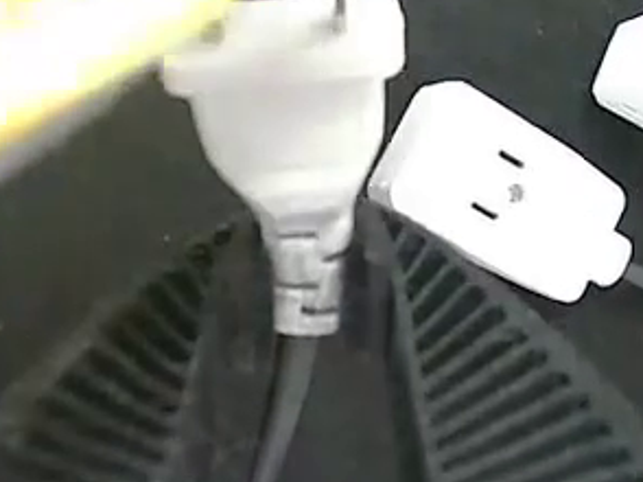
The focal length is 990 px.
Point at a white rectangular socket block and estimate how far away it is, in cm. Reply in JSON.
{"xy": [506, 187], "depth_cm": 20.5}
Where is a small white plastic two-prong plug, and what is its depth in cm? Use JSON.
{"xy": [285, 93], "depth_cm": 10.4}
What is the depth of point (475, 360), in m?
0.100
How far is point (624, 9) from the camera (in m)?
0.233
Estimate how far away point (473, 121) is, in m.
0.203
